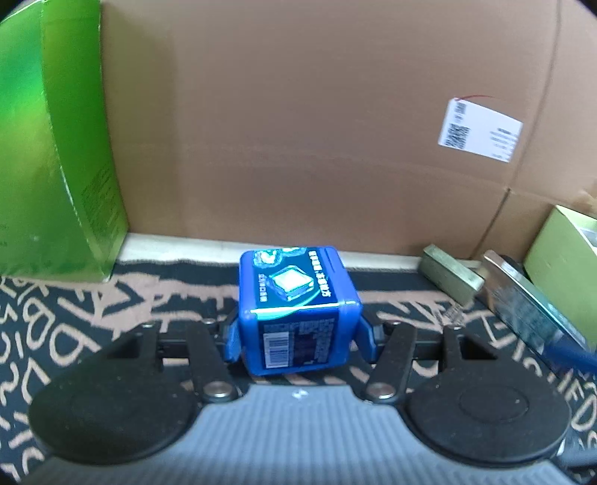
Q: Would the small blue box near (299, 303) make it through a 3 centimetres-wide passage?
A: no
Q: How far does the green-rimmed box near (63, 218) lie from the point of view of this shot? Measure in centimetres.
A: about 13.5 centimetres
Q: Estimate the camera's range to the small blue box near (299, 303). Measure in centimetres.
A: about 11.4 centimetres
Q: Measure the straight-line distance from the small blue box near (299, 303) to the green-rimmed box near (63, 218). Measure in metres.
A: about 0.164 metres
